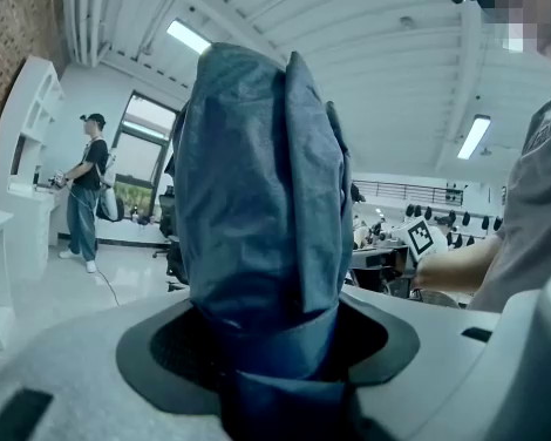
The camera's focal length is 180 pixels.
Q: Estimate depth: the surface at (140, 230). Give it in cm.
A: 255.2 cm
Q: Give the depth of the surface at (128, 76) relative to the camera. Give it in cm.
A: 175.6 cm
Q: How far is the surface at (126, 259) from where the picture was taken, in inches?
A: 78.4 in
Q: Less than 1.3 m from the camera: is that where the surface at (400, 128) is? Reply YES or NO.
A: NO
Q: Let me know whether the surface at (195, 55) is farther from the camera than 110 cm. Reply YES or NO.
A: YES
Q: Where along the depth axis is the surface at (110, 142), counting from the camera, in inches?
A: 75.0 in
